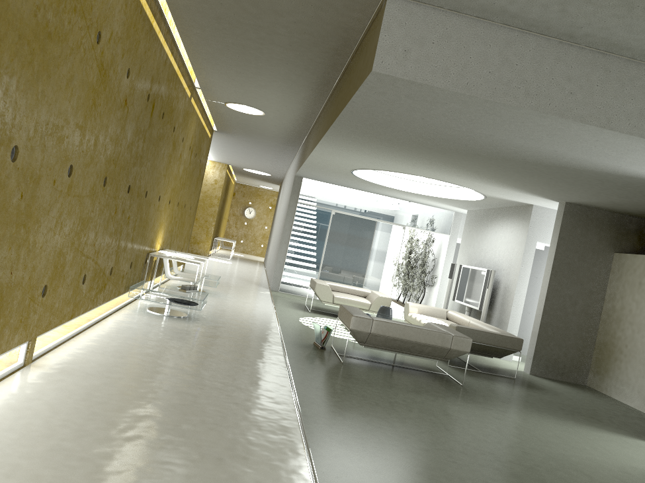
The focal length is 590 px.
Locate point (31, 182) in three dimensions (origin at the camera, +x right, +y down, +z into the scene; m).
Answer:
(-1.80, -0.37, 3.63)

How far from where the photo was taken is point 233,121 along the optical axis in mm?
11675

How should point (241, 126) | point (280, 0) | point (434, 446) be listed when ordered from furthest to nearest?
point (241, 126), point (280, 0), point (434, 446)

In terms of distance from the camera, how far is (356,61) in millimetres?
5713

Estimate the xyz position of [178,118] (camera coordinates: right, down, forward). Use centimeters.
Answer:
(-207, -178, 847)

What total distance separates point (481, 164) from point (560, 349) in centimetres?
348

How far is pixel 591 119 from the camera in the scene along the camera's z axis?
4.74 m

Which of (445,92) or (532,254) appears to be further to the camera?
(532,254)

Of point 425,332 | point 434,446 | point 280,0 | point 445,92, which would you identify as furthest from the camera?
point 425,332

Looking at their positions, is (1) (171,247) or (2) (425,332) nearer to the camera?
(2) (425,332)

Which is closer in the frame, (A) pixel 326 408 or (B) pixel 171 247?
(A) pixel 326 408

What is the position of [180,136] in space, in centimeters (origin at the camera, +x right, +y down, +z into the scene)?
(-217, -161, 899)

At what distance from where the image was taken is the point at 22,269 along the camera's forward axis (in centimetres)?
379

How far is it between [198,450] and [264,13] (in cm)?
394

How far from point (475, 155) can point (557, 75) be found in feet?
7.35

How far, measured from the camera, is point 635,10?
156 inches

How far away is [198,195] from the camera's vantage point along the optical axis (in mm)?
13278

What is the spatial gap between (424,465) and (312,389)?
159 centimetres

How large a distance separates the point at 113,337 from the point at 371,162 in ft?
16.3

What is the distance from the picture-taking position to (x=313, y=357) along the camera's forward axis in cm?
675

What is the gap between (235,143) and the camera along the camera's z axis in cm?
1464

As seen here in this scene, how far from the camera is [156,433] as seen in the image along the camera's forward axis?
3509mm

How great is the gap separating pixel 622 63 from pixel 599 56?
0.21 m
